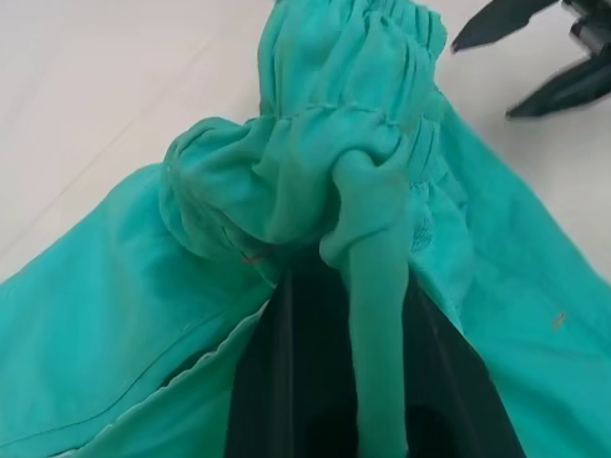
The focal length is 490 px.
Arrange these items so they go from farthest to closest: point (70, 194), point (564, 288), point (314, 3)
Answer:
point (70, 194), point (564, 288), point (314, 3)

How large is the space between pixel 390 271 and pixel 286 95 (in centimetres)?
3.2

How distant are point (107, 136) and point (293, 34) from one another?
29.0 centimetres

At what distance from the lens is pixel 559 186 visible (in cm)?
32.4

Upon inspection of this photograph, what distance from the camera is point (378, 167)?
65 mm

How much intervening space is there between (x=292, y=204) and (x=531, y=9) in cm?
28.0

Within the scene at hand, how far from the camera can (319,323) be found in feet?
0.215

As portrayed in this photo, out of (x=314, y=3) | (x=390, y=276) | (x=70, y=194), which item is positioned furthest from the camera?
(x=70, y=194)

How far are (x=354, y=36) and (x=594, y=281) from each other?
0.208 metres

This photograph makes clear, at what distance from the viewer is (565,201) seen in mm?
317

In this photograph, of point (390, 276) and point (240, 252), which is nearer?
point (390, 276)

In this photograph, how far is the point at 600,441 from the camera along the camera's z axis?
18.9 cm

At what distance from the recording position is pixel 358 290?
6.3 centimetres

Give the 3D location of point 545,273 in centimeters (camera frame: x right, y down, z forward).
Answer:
(11.3, 2.1, 23.4)

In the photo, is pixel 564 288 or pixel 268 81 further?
pixel 564 288

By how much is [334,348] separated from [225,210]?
3.0cm

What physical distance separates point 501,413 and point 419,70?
5.5cm

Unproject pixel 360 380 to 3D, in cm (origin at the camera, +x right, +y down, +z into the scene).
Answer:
(0.7, 1.9, 6.2)

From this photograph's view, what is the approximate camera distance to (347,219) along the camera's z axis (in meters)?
0.064

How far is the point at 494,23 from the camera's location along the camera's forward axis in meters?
0.291

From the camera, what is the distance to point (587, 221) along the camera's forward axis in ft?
1.010

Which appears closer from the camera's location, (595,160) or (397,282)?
(397,282)

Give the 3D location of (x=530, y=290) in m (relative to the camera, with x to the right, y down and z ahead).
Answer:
(0.104, 0.028, 0.229)
